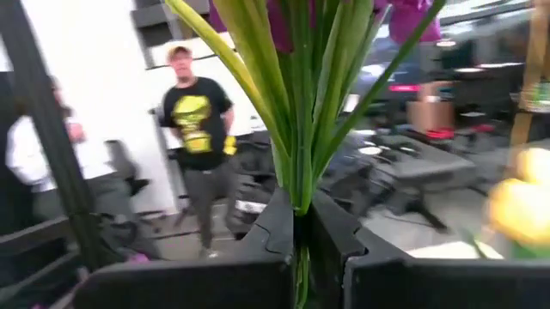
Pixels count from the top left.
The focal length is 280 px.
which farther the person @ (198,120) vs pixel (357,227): the person @ (198,120)
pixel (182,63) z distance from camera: 6.2ft
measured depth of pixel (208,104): 6.5ft
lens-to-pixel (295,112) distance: 0.3ft
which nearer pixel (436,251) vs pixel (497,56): pixel (436,251)
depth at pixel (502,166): 9.8ft
